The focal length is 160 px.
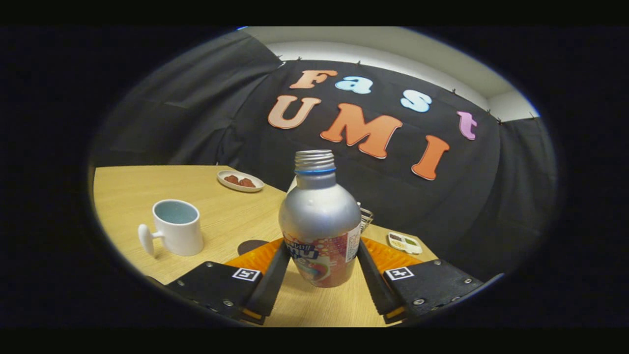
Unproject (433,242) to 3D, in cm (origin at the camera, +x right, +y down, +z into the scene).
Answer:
(71.4, 42.0, 75.1)

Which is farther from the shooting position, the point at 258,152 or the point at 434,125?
the point at 258,152

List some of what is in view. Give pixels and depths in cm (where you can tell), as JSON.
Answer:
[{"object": "dark coaster", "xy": [252, 246]}, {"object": "small dish", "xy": [240, 181], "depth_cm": 63.5}, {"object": "compartment tray", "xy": [404, 243], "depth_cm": 58.2}, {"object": "silver bottle", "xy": [320, 221], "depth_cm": 10.1}, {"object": "wooden table", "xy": [128, 191]}, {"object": "white cup", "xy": [177, 234]}]

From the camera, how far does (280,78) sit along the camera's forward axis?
840 millimetres

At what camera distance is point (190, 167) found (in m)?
0.540

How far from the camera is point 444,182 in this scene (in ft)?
2.284

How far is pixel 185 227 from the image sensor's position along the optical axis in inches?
6.12

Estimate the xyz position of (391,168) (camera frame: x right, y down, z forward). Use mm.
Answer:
(376, -90, 771)

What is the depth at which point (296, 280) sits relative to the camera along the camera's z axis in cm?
24.4

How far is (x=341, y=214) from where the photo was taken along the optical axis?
0.105m

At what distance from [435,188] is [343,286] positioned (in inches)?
30.47

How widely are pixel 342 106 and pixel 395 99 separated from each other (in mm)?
310

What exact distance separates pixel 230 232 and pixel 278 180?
0.625 meters

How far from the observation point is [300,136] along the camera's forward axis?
2.814 ft

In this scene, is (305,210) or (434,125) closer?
(305,210)

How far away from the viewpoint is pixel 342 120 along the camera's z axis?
794 mm

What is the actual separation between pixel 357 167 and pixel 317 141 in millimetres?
269

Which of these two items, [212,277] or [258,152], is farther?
[258,152]
